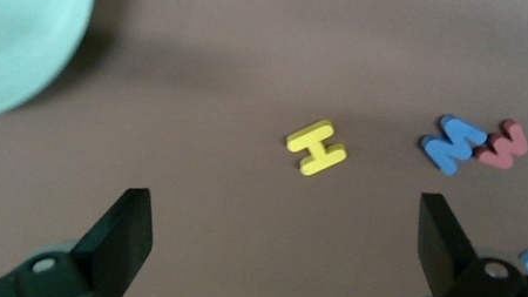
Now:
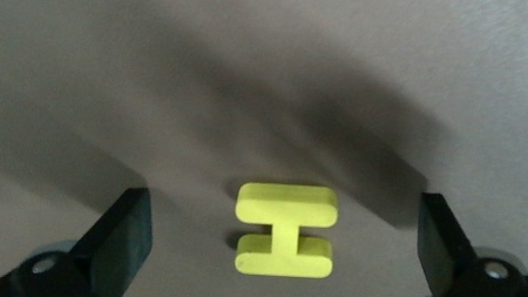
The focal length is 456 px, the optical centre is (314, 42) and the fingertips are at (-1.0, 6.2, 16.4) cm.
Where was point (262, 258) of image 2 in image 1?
[312, 164]
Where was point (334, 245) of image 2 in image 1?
[343, 143]
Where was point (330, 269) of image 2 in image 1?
[345, 154]
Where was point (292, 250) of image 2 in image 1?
[322, 153]
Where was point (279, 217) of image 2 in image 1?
[308, 141]
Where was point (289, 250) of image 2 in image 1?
[320, 154]
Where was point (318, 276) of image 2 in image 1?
[341, 159]
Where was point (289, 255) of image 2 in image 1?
[322, 156]
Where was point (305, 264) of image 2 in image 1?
[331, 157]
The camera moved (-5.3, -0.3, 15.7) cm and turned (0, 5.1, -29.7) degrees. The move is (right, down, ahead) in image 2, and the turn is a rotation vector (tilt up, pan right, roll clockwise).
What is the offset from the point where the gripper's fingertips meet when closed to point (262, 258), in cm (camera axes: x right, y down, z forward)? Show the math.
Match in image 1: (312, 164)
Lens distortion: small
With the camera's turn undone = (312, 164) rotated by (0, -5.1, 29.7) degrees = (212, 138)
Parallax in y = 138 - 258 = -120 px
Pixels from centre = 138 - 42 = 96 px
Depth = (focal length * move down - pixels from centre * move ahead) / parallax = (456 * (-0.3) - 96 * 15.7) / (-120) = (-136.8 - 1507.2) / (-120) = -1644 / (-120) = 13.7 cm
Right of the camera = (x - centre x) * depth / focal length = (262 - 314) * 13.7 / 456 = -1.6 cm
Down from the camera = (y - centre y) * depth / focal length = (258 - 42) * 13.7 / 456 = 6.5 cm
Offset = (right, down, depth) - fingertips = (-1.6, 6.5, 13.7) - (-1.0, 6.2, 16.4) = (-0.6, 0.3, -2.7) cm
Would the fingertips close on that exact spot? maybe
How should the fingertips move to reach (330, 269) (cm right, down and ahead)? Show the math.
Match in image 1: (345, 154)
Lens distortion: small
With the camera's turn undone = (345, 154) rotated by (0, -5.1, 29.7) degrees = (246, 145)
Parallax in y = 145 - 269 = -124 px
Pixels from centre = 145 - 42 = 103 px
Depth = (focal length * move down - pixels from centre * move ahead) / parallax = (456 * (-0.3) - 103 * 15.7) / (-124) = (-136.8 - 1617.1) / (-124) = -1753.9 / (-124) = 14.1 cm
Right of the camera = (x - centre x) * depth / focal length = (330 - 314) * 14.1 / 456 = 0.5 cm
Down from the camera = (y - centre y) * depth / focal length = (269 - 42) * 14.1 / 456 = 7.0 cm
Offset = (right, down, depth) - fingertips = (0.5, 7.0, 14.1) - (-1.0, 6.2, 16.4) = (1.5, 0.8, -2.3) cm
Would the fingertips close on that exact spot? yes
